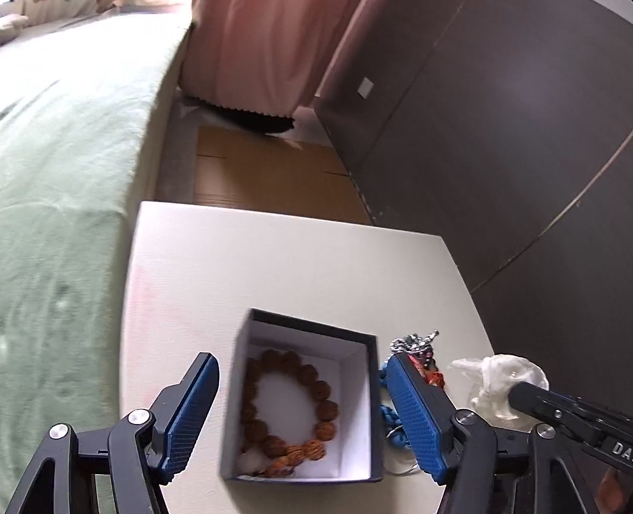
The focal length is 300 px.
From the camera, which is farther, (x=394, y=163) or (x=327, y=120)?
(x=327, y=120)

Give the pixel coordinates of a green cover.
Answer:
(7, 213)

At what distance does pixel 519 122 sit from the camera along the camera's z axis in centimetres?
60.8

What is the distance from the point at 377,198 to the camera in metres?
1.166

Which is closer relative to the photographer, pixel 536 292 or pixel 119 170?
pixel 119 170

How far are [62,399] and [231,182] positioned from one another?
957 mm

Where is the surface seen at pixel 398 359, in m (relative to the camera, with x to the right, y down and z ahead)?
(0.032, 0.038, 0.106)

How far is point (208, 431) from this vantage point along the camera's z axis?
0.601ft

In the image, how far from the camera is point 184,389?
0.270ft

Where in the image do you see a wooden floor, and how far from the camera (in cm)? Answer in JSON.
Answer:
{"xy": [270, 174], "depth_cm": 113.1}

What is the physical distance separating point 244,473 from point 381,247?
0.311 metres

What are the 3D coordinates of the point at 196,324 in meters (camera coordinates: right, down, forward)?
(-0.100, 0.056, 0.232)

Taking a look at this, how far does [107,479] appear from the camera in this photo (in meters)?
0.126

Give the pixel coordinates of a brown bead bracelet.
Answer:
(294, 412)

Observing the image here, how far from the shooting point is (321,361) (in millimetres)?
250

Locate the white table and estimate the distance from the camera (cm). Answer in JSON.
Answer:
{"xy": [280, 261], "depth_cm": 30.9}

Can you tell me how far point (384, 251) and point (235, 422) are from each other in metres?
0.291

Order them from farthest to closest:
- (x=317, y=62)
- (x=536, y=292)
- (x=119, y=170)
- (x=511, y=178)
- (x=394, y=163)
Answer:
(x=317, y=62), (x=394, y=163), (x=511, y=178), (x=536, y=292), (x=119, y=170)

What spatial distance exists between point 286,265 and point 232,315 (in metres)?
0.084

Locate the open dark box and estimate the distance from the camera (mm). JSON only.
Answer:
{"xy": [374, 398], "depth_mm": 204}

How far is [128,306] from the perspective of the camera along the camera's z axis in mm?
214

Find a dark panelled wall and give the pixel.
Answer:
[542, 135]

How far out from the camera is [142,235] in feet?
0.850
